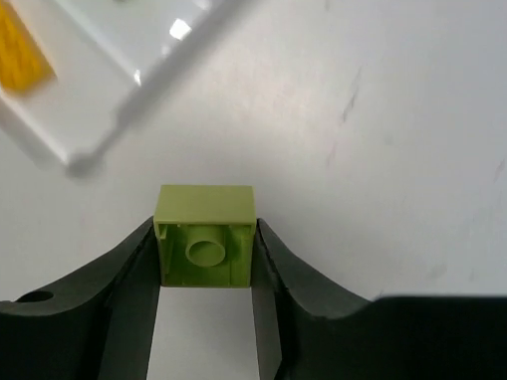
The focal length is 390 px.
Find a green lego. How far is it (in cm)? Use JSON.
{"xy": [205, 224], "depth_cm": 12.8}
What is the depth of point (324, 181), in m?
0.267
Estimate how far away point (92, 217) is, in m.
0.288
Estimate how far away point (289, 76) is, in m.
0.264
